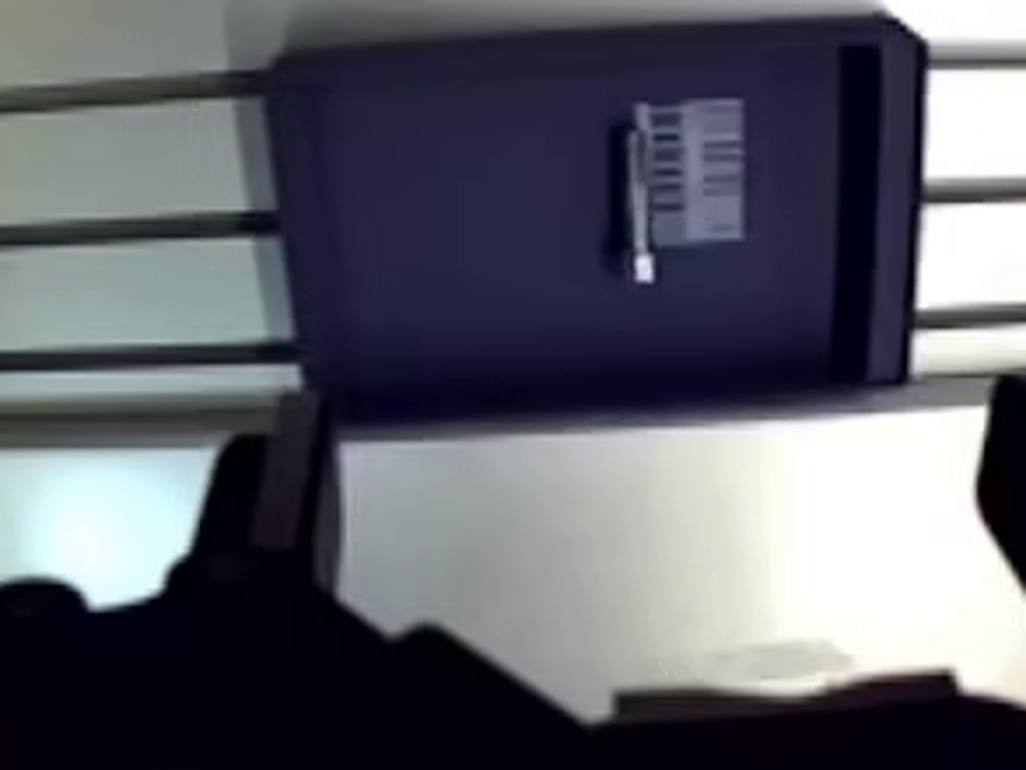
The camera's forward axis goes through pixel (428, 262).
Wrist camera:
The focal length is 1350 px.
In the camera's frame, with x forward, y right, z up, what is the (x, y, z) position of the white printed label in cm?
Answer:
[44.4, 8.9, 3.0]
